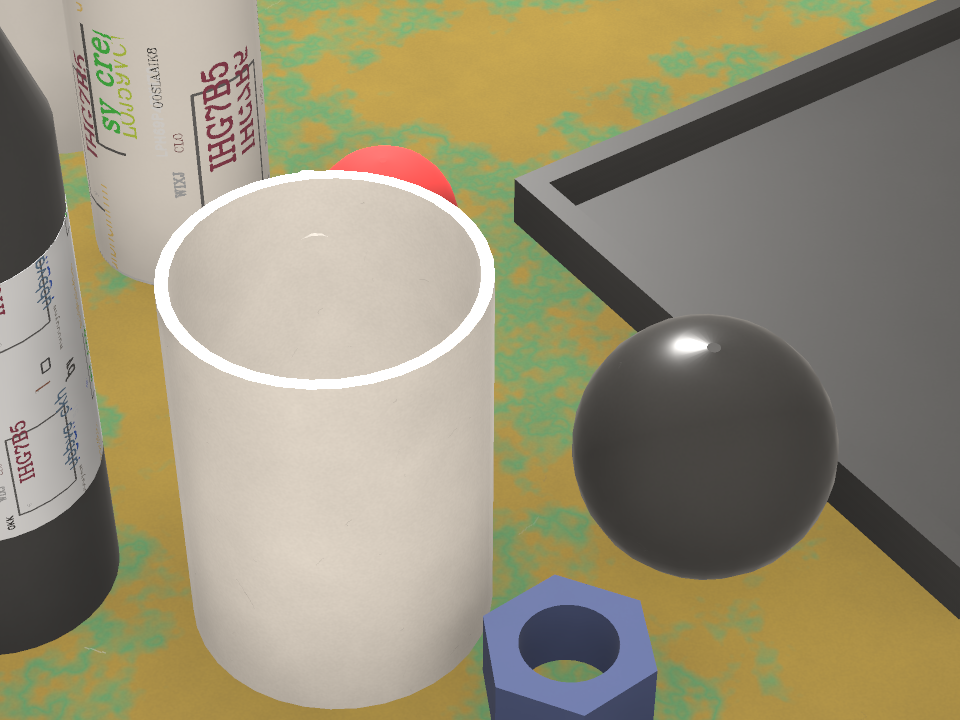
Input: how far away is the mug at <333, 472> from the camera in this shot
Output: 49.6 centimeters.
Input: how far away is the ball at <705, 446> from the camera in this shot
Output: 53.7 centimeters.
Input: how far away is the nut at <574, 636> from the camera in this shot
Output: 55.5 centimeters.
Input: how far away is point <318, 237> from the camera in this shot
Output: 54.5 centimeters.
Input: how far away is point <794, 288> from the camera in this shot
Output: 66.3 centimeters.
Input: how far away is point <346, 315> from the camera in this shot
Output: 56.2 centimeters.
